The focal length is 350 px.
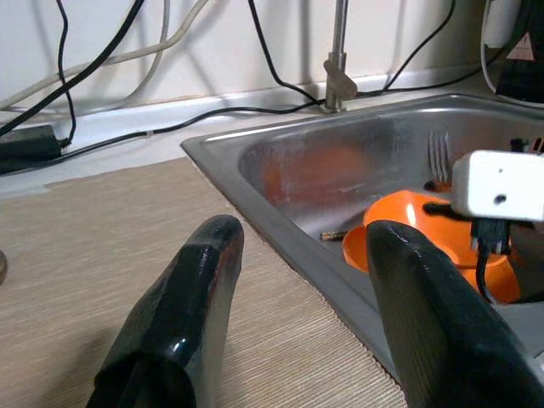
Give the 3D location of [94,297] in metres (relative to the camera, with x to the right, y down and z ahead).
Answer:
(-0.106, 0.057, 0.200)

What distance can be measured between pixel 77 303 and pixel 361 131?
46.8 centimetres

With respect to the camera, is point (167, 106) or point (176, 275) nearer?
point (176, 275)

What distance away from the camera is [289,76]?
0.569 meters

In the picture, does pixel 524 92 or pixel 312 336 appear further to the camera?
pixel 524 92

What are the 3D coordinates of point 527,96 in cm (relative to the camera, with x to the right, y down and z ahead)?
(43.6, -18.2, 58.4)

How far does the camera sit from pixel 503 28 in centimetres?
59.9

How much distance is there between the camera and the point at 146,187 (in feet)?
1.084

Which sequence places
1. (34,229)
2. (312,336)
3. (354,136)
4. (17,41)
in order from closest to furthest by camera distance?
1. (312,336)
2. (34,229)
3. (17,41)
4. (354,136)

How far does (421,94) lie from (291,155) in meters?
0.343

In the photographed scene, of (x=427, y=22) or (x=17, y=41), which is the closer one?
(x=17, y=41)

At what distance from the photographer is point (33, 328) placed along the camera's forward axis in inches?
7.14

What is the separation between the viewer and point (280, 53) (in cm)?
54.3

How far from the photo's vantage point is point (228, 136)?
456 millimetres

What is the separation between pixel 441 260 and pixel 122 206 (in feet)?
0.918

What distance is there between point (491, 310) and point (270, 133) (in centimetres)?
43.2

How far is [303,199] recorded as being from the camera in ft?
1.781

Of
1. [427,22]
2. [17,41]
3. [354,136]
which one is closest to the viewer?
[17,41]

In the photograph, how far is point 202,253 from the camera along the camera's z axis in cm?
7.4

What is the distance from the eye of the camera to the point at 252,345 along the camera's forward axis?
0.550 ft

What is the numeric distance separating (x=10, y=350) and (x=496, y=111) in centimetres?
67.6

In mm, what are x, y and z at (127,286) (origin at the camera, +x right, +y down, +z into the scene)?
(-90, 51, 209)

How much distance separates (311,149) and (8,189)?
371mm
